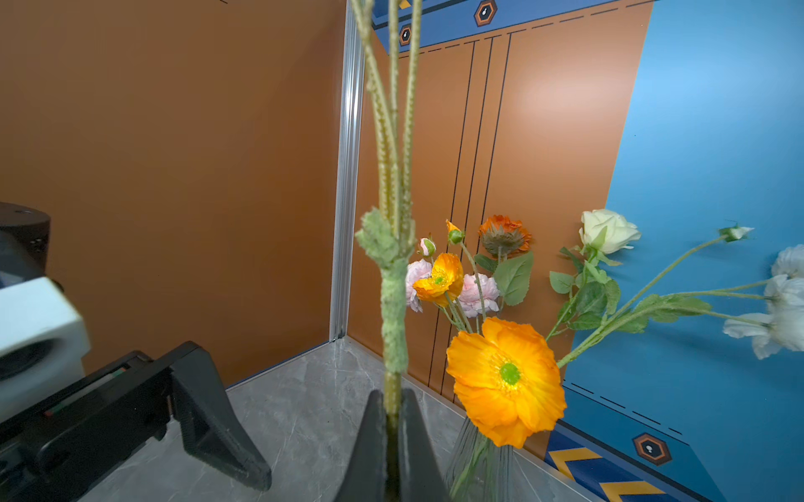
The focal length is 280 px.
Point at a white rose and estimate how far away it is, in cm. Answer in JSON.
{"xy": [601, 218], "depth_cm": 42.9}
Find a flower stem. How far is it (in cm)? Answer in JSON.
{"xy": [478, 286], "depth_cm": 41.5}
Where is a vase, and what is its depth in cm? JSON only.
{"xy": [475, 464], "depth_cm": 41.6}
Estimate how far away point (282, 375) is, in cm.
69.1
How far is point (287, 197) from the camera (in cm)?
71.5
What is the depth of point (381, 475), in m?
0.062
